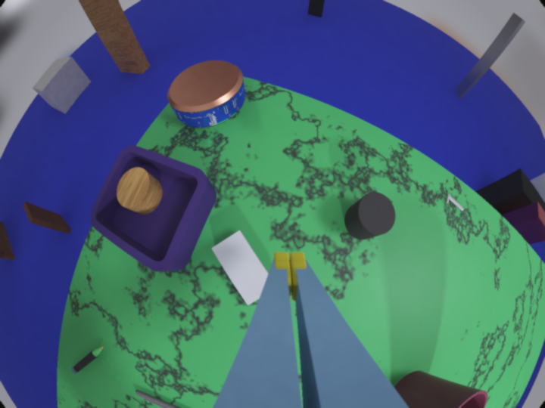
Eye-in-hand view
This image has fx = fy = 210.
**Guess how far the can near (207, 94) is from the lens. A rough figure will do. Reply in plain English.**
From the viewpoint of this photo, the can near (207, 94) is 179 mm away.

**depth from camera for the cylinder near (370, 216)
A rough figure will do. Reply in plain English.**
The distance between the lens and the cylinder near (370, 216) is 148 mm.

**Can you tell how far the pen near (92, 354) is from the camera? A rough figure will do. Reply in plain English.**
In camera coordinates, the pen near (92, 354) has a depth of 125 mm.

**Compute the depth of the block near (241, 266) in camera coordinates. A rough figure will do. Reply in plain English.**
The camera is separated from the block near (241, 266) by 156 mm.

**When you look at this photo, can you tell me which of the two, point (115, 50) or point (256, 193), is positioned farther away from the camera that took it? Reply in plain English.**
Between point (115, 50) and point (256, 193), the more distant from the lens is point (115, 50).

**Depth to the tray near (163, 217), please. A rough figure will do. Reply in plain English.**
Relative to the camera, the tray near (163, 217) sits at a depth of 177 mm.

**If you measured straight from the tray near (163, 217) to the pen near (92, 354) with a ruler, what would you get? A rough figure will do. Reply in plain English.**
The actual distance between the tray near (163, 217) and the pen near (92, 354) is close to 189 mm.

